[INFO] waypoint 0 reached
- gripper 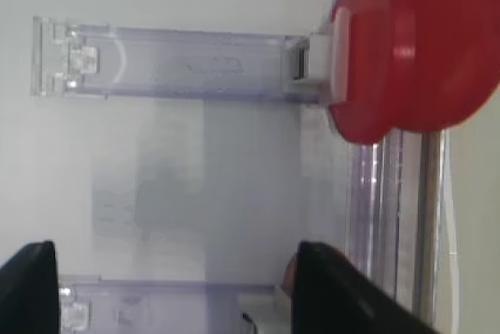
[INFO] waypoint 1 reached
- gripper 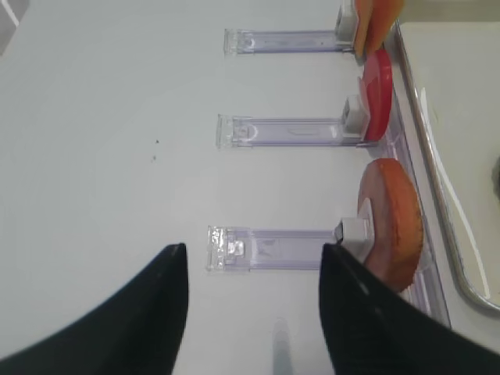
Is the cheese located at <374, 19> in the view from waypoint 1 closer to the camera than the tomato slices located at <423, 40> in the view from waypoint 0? nope
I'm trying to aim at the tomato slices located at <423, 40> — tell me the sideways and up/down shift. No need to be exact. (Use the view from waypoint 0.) right by 4 inches, up by 1 inch
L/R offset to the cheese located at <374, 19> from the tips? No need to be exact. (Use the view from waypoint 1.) right by 5 inches
